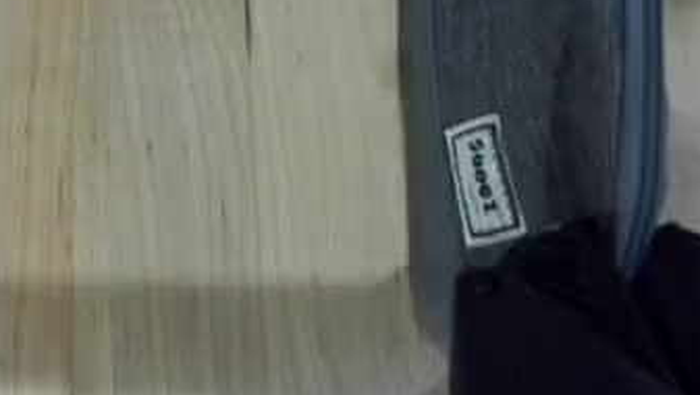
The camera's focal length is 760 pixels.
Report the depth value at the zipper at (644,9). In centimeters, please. It's 19.4 cm away.
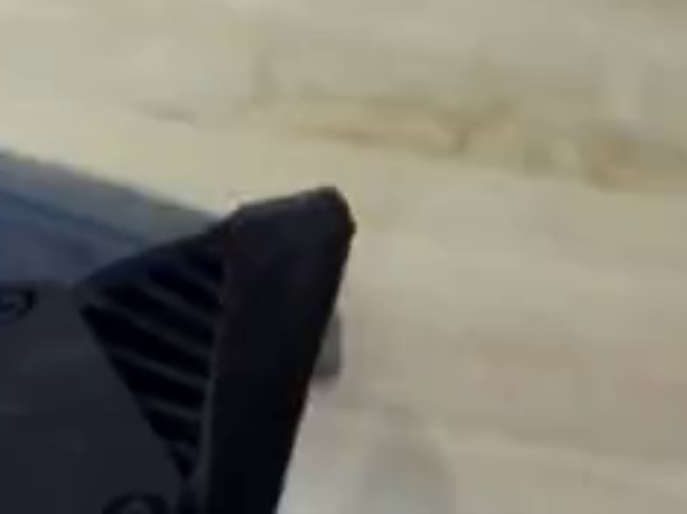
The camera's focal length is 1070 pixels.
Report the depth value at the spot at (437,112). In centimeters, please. It's 55.8 cm away.
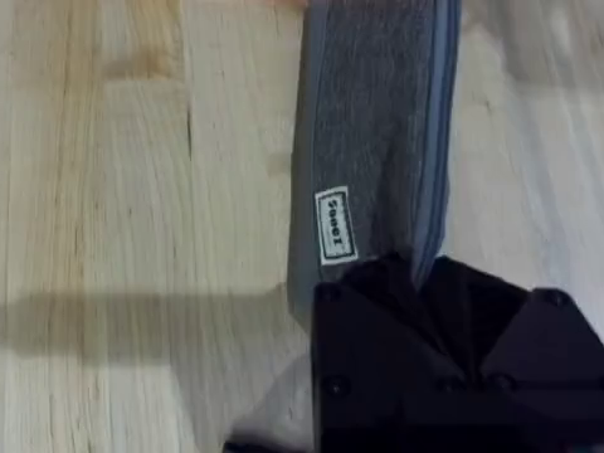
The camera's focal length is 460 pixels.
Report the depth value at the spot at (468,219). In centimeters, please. It's 30.1 cm away.
